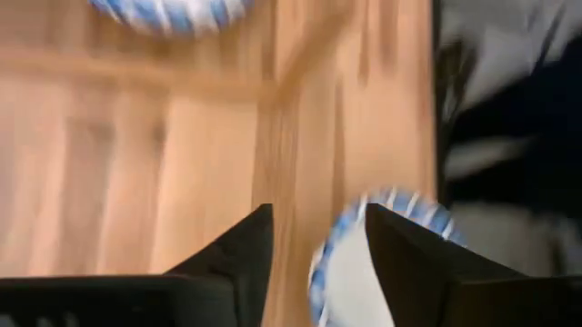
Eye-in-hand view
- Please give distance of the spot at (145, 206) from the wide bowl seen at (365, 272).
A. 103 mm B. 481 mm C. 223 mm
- C.
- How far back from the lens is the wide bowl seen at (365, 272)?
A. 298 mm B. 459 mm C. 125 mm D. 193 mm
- A.
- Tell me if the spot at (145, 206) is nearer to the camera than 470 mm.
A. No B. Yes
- B.
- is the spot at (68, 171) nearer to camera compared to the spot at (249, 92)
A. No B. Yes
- B.
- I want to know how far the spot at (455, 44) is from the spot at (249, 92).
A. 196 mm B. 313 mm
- B.
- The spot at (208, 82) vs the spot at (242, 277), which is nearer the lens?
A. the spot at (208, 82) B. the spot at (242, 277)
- B.
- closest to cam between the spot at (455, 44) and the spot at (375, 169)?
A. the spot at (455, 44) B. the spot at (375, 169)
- B.
